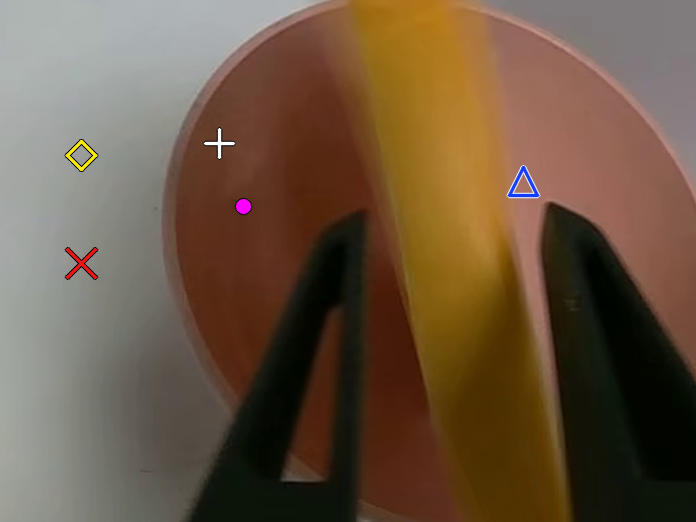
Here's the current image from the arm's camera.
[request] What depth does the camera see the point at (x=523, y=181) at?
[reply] Estimated at 280 mm.
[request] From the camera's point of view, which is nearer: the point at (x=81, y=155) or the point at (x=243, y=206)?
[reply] Should be the point at (x=243, y=206).
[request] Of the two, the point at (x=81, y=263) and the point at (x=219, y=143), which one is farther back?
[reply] That would be the point at (x=81, y=263).
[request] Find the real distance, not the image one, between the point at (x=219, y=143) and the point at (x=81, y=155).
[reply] They're about 83 mm apart.
